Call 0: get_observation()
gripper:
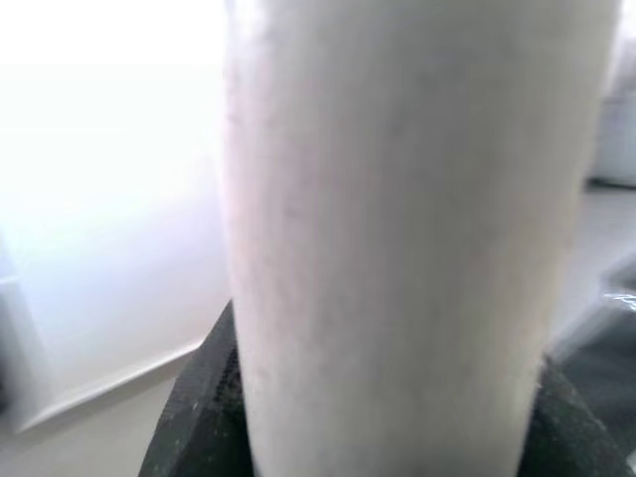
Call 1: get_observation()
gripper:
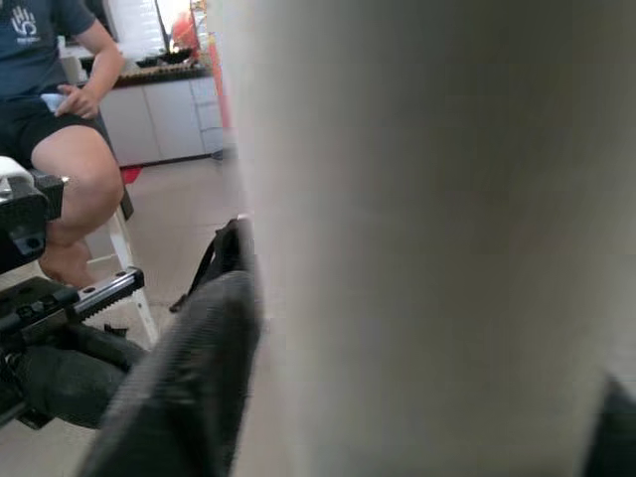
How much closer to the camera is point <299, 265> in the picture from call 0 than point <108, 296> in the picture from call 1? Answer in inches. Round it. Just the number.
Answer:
6
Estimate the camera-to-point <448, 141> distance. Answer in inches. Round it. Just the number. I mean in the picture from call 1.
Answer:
2
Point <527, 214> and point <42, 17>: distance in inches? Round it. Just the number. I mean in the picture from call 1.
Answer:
51
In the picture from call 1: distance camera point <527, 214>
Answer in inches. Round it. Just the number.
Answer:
2
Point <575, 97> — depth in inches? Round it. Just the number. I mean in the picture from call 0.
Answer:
2
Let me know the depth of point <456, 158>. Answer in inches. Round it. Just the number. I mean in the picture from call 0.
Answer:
2
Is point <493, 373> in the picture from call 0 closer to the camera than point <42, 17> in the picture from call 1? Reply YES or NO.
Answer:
YES
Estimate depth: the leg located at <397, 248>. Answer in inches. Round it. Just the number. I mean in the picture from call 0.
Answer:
2
